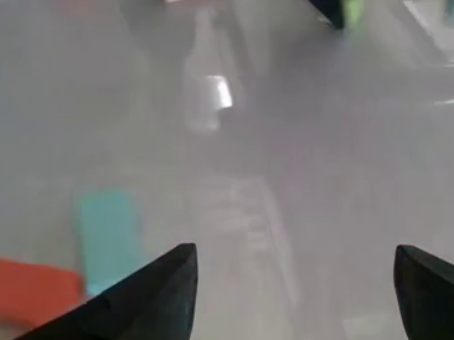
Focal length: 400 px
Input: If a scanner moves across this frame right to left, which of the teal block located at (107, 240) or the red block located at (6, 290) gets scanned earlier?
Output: the teal block
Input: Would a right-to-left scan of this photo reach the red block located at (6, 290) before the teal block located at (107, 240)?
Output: no
